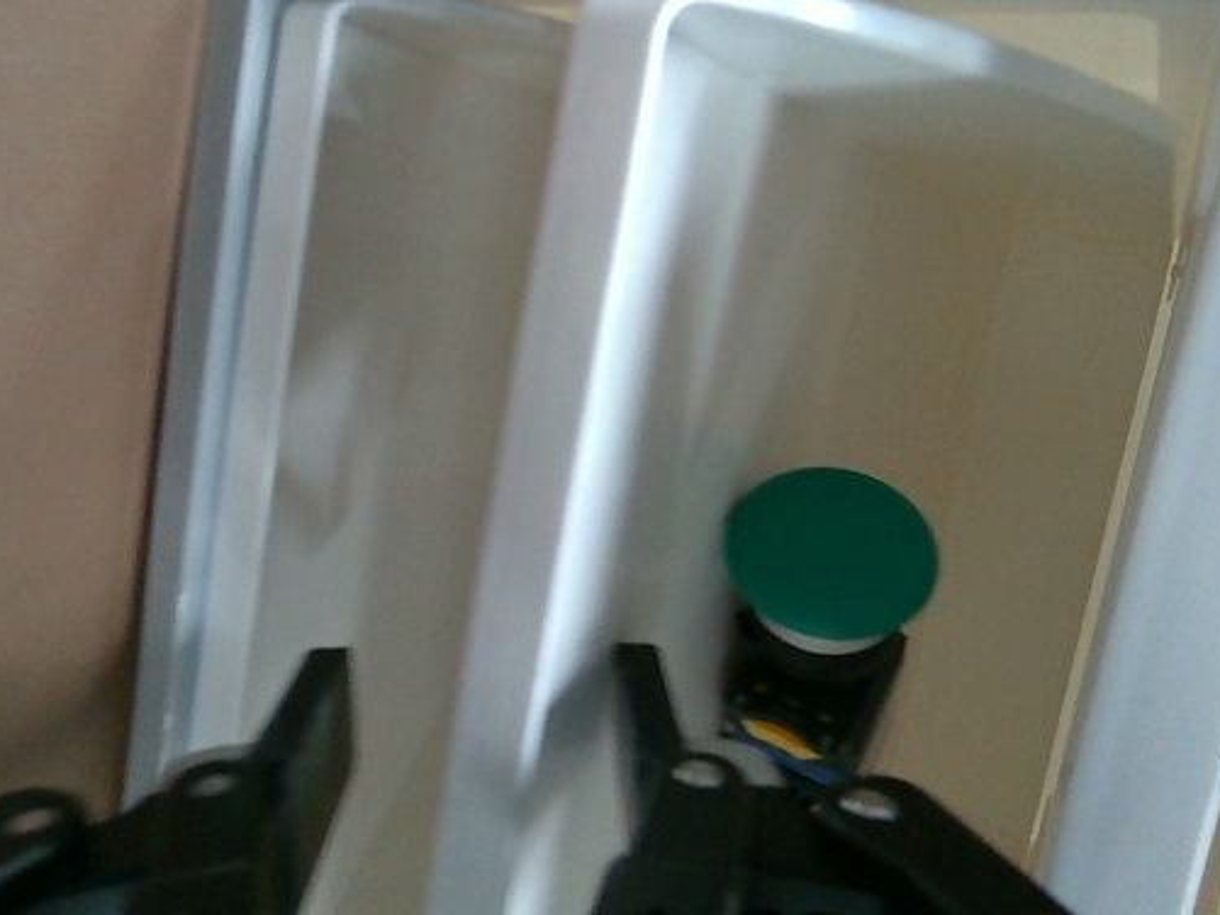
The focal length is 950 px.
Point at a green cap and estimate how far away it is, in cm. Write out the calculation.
Location: (834, 556)
Edges: (726, 554), (936, 554)
Span in the image = 936 - 726 = 210 px
True span ~ 3.7 cm
Depth = focal length * true span / span in the image = 950 * 3.7 / 210 = 16.7 cm
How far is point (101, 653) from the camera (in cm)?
17.2
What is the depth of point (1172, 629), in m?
0.084
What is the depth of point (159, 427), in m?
0.172
